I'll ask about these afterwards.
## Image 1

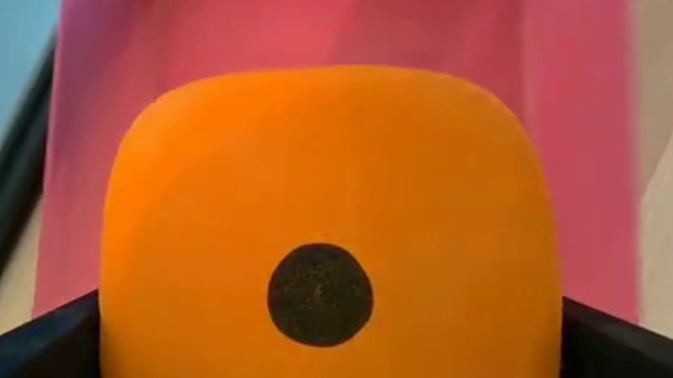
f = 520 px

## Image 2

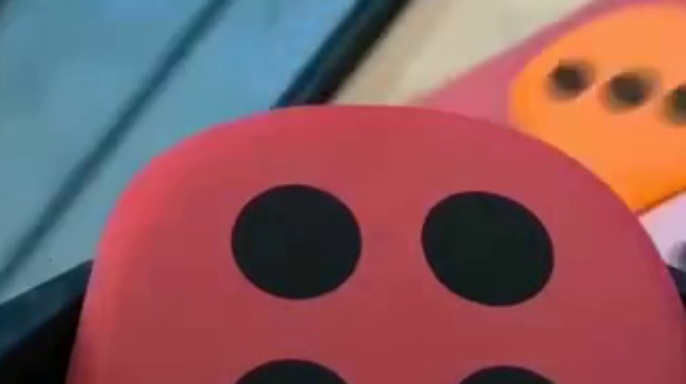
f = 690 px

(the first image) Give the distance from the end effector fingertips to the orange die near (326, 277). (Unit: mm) Estimated at 25 millimeters.
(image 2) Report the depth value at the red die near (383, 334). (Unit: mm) Approximately 84 millimeters.
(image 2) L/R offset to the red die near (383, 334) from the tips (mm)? Just about 1 millimeter to the right.
